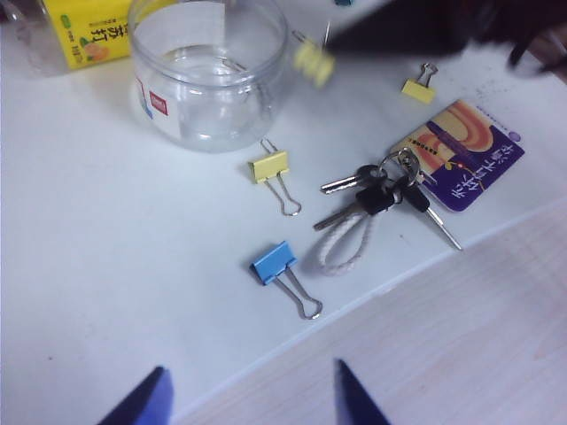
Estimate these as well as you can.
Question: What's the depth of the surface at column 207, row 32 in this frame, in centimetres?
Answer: 31.0 cm

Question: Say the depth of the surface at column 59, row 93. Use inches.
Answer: 11.3 in

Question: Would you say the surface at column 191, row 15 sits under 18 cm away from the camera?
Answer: no

